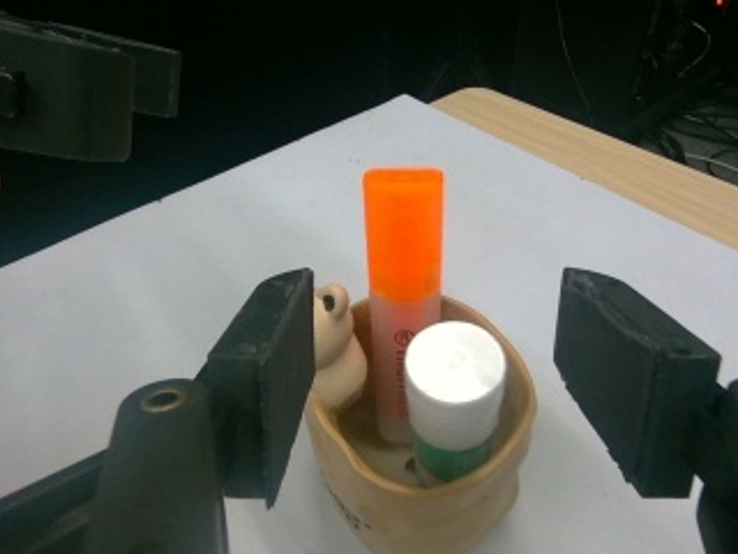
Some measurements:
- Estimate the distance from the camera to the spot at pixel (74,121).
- The camera is 10.3 centimetres from the spot at pixel (74,121).
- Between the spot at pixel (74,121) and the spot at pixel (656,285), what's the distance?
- I'd say 28.0 centimetres.
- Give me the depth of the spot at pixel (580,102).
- Its depth is about 134.4 centimetres.
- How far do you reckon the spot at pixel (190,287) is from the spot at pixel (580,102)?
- It's about 133.4 centimetres.
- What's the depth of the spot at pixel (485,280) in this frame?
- Close to 28.9 centimetres.
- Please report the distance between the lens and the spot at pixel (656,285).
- Its depth is about 27.2 centimetres.
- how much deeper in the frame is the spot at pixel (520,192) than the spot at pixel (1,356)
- The spot at pixel (520,192) is farther by 6.3 centimetres.
